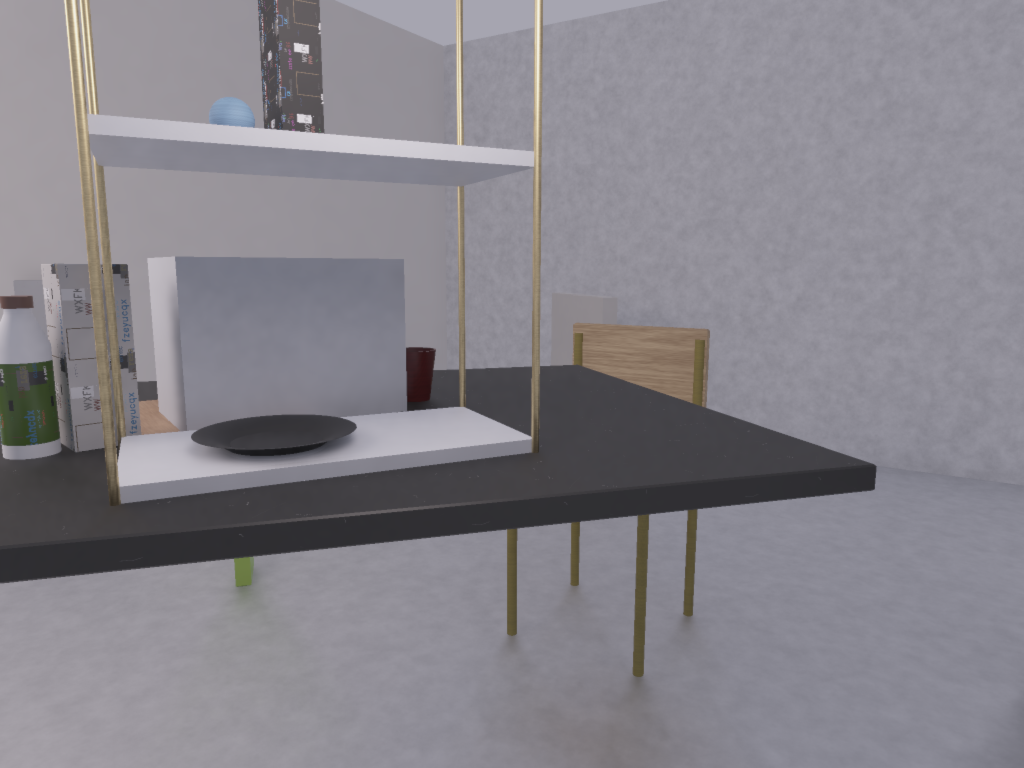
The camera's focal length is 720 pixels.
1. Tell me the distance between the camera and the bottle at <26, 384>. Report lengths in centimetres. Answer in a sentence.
Seen from the camera, the bottle at <26, 384> lies at a depth of 77.7 cm.
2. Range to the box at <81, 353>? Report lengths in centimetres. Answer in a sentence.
The box at <81, 353> has a depth from the camera of 80.5 cm.
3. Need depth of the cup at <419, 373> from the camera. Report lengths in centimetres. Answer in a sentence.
In this image, the depth of the cup at <419, 373> is roughly 111.6 cm.
